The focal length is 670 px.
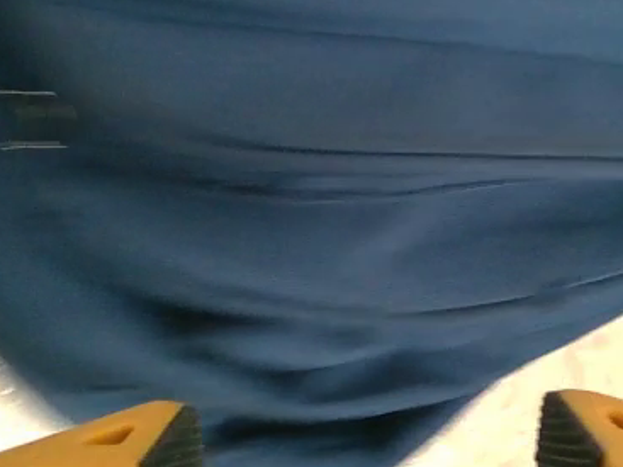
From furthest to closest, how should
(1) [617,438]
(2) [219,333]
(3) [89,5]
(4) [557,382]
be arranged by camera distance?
(4) [557,382]
(2) [219,333]
(3) [89,5]
(1) [617,438]

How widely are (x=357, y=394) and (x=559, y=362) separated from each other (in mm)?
180

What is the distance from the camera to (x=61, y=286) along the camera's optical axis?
17.8 centimetres

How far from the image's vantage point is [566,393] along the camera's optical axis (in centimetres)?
8.6

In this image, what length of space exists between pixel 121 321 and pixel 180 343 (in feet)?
0.061

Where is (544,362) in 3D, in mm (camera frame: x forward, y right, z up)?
(355, 125, -69)

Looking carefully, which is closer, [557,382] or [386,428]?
[386,428]

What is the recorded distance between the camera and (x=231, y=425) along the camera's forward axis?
0.226 metres

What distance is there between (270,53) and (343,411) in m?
0.129

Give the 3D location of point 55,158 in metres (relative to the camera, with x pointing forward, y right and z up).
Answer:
(0.165, -0.062, 0.018)

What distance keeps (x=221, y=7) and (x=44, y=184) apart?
0.061 m

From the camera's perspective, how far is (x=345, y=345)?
215 mm

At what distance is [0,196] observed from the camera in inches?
6.51

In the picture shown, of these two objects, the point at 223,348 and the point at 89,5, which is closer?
the point at 89,5

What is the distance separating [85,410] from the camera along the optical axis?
19.9 centimetres

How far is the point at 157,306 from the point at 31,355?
35 mm

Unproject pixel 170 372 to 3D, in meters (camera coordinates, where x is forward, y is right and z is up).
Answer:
(0.198, -0.040, -0.040)

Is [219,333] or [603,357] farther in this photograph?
[603,357]

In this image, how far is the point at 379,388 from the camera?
0.768 feet

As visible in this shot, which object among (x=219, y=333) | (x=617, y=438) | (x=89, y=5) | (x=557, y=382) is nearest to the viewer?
(x=617, y=438)

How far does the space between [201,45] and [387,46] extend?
4.6 cm

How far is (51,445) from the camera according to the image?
8.1cm

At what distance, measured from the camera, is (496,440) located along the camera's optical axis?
33.9cm
